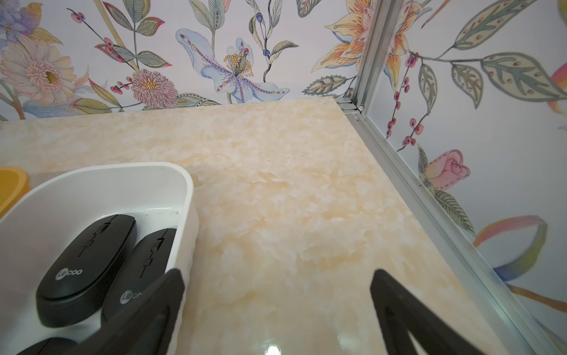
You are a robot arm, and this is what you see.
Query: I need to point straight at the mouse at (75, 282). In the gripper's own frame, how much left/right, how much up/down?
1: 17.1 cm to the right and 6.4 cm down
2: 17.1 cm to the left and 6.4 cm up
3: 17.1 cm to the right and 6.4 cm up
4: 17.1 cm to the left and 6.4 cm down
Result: 4
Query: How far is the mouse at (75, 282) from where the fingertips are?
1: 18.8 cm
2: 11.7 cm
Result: 1
